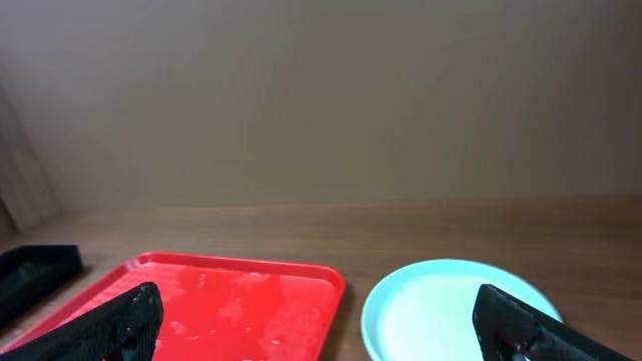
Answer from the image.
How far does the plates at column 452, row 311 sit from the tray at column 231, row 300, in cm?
28.2

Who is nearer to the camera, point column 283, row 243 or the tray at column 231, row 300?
tray at column 231, row 300

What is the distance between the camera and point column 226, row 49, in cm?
62.4

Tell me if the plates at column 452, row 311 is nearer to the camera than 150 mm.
no

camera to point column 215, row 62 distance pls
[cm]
63.9

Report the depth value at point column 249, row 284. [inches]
18.5

